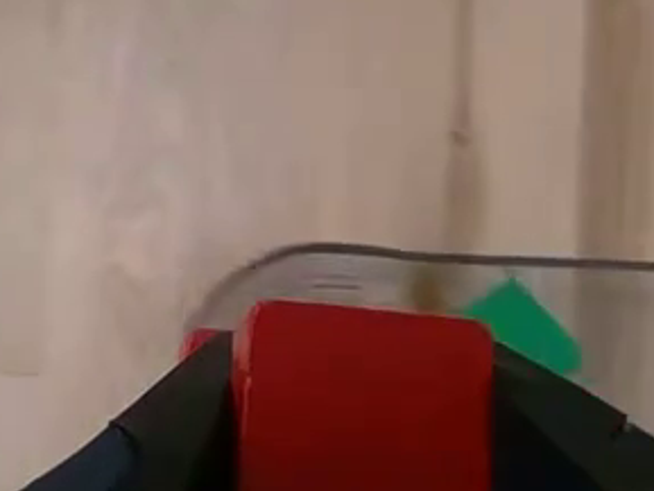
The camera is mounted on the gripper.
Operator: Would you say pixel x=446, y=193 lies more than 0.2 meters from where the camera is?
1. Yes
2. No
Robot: 1
